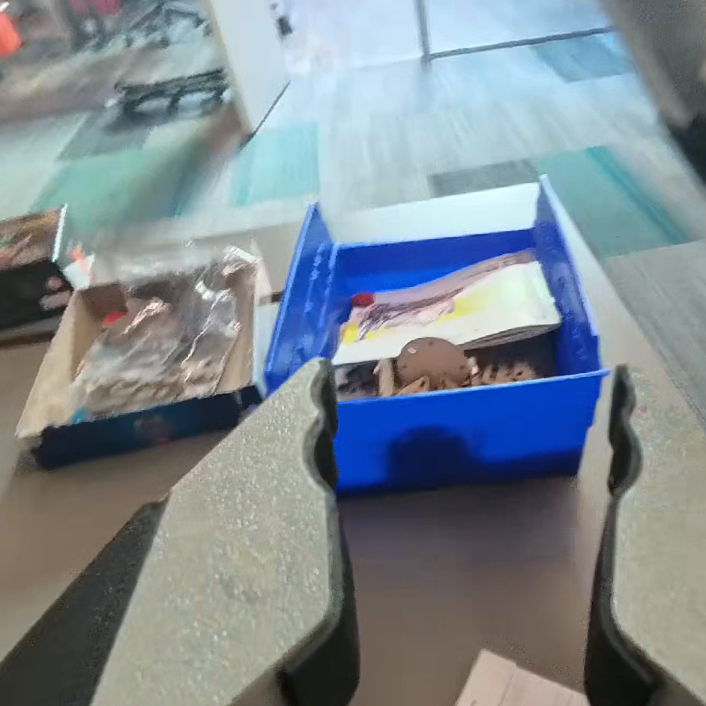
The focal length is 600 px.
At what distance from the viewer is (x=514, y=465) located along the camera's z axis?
15.60 inches

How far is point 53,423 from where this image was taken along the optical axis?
1.831 ft

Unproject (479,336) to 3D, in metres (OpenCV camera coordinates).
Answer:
(0.101, -0.010, 0.458)

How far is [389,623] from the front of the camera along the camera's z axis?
0.350 metres

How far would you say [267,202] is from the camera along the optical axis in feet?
9.229

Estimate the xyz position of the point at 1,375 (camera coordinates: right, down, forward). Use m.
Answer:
(-0.319, 0.031, 0.656)

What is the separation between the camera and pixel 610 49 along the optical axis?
369.2cm

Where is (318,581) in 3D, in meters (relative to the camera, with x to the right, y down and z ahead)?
(-0.004, 0.030, 0.077)

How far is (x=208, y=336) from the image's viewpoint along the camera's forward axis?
57.6 cm

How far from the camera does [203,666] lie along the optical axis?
0.225ft

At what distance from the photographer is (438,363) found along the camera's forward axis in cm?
44.5

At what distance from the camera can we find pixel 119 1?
468.1 centimetres
